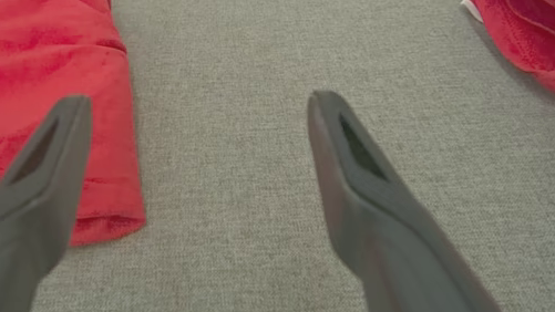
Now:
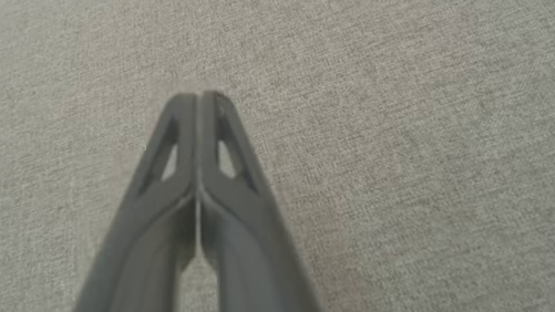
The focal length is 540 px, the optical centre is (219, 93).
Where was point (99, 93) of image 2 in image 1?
hidden
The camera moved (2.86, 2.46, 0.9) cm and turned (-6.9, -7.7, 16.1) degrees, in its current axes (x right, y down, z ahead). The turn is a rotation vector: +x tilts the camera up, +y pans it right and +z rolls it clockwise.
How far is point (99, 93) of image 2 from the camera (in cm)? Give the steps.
Same point in image 1: hidden, so can't triangulate
Estimated depth ≈ 23.9 cm
